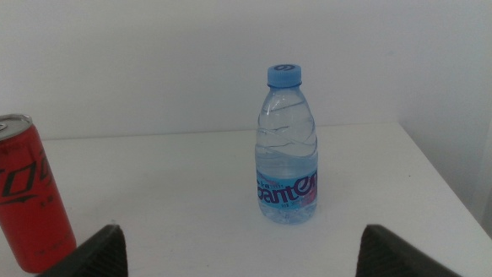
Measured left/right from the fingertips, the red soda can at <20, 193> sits 17.8 cm left.
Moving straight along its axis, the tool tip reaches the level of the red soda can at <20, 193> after 19.3 cm.
